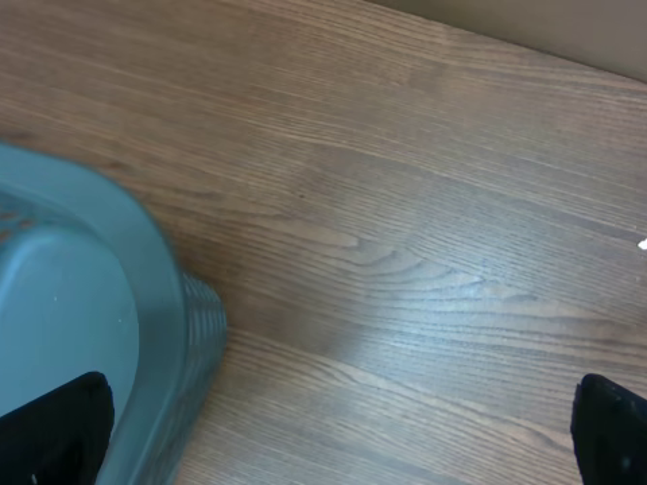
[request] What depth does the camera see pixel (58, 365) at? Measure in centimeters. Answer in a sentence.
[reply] Looking through the camera, pixel (58, 365) is about 42.5 cm away.
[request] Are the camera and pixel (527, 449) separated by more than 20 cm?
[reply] Yes
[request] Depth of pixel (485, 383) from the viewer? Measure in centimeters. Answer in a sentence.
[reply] The camera depth at pixel (485, 383) is 42.2 cm.
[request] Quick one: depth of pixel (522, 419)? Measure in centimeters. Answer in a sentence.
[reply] The camera is separated from pixel (522, 419) by 41.6 cm.
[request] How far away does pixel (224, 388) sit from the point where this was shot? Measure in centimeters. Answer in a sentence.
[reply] The distance from the camera to pixel (224, 388) comes out to 43.3 cm.
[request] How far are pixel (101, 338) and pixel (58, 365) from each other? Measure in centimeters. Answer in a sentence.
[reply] The estimated distance from pixel (58, 365) to pixel (101, 338) is 4.9 cm.
